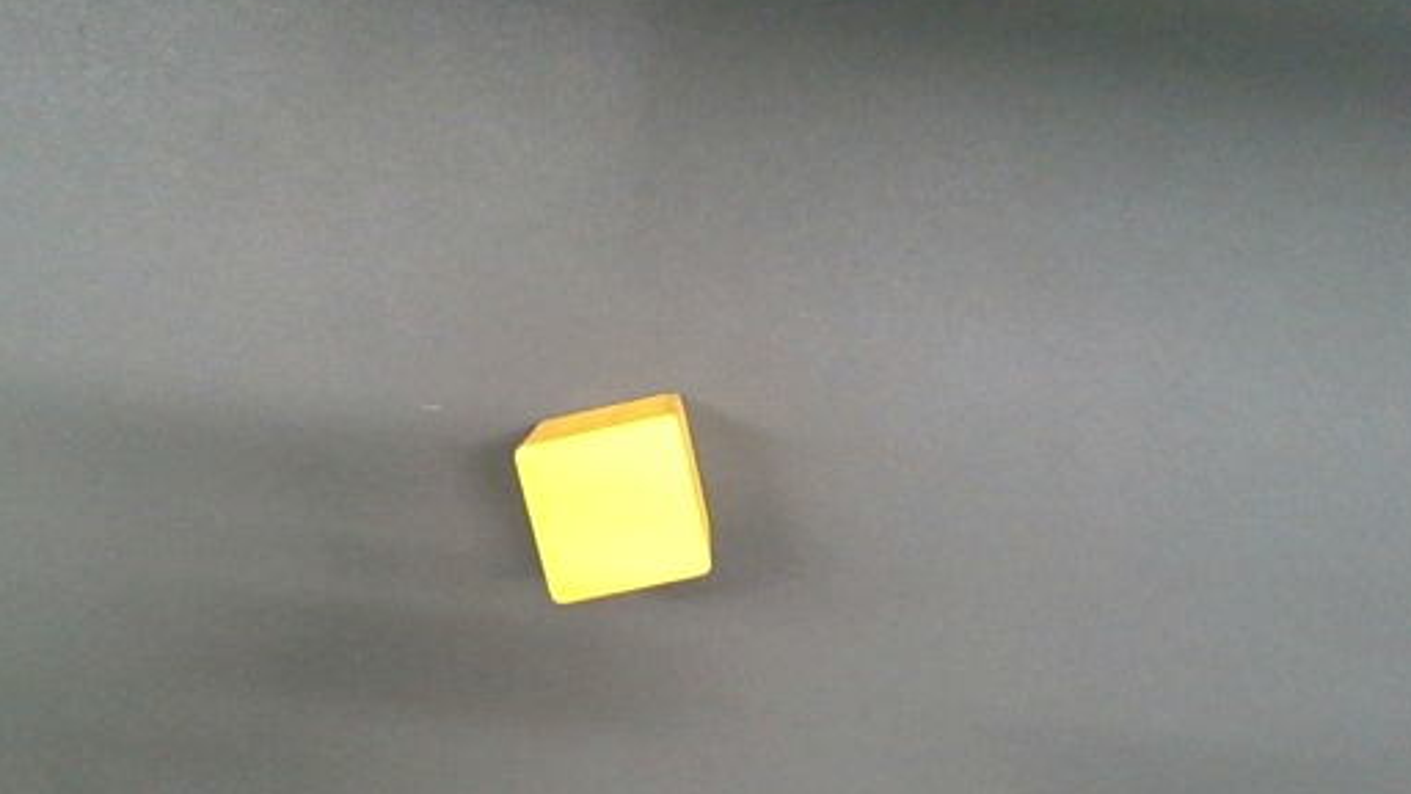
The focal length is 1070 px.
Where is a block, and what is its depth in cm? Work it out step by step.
Location: (613, 500)
Edge pixels: (528, 519), (703, 482)
Apparent span = sqrt((703 - 528)^2 + (519 - 482)^2) = 179 px
Actual span: about 5.3 cm
Distance from the camera = focal length * actual span / apparent span = 1070 * 5.3 / 179 = 31.7 cm
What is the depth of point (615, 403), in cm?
36.4
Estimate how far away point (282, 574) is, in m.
0.39
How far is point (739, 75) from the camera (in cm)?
33.9
